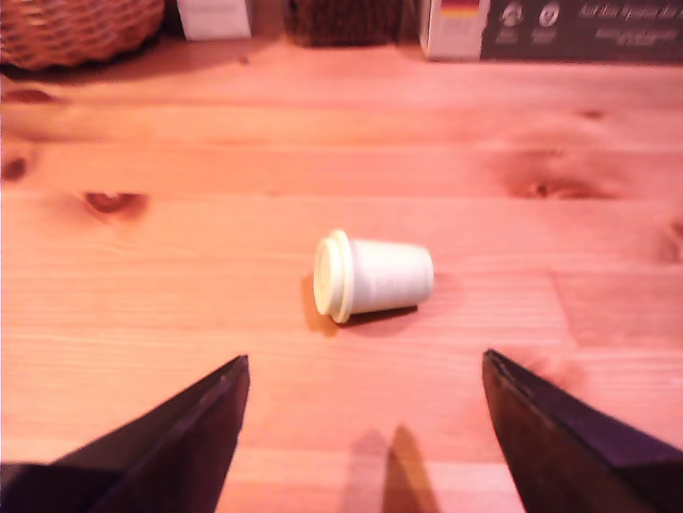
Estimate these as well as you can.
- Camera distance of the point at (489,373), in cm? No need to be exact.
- 12 cm
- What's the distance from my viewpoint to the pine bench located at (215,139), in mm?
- 304 mm
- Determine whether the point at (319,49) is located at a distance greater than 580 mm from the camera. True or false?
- false
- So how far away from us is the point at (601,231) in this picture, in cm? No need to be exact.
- 24 cm
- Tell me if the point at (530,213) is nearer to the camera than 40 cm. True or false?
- true
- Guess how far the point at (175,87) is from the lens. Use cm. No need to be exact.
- 35 cm
